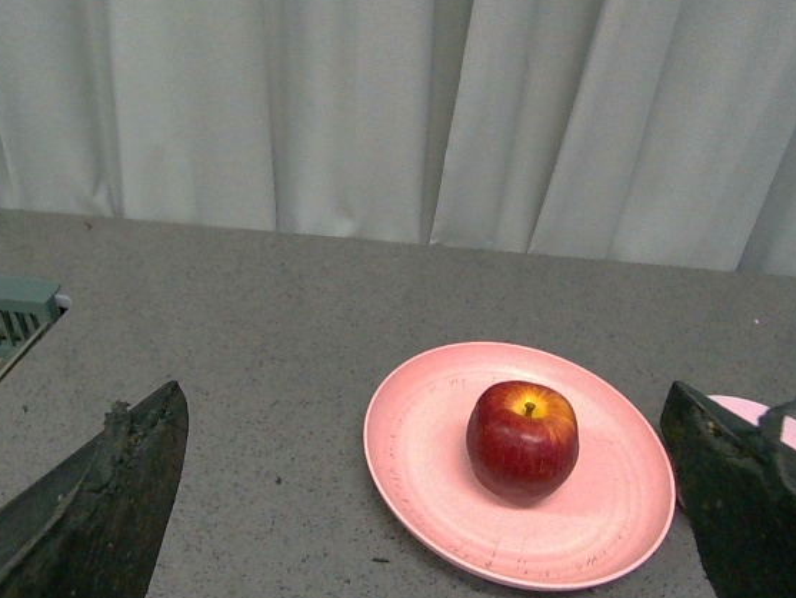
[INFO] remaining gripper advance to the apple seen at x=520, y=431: 20.2 cm
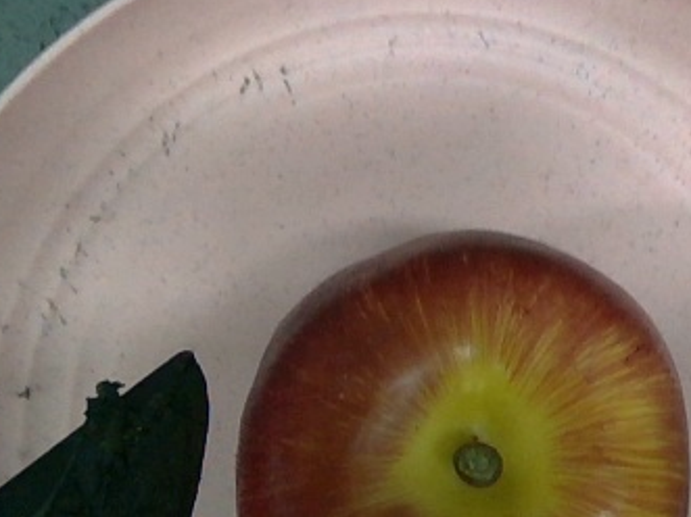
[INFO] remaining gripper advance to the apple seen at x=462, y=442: 0.7 cm
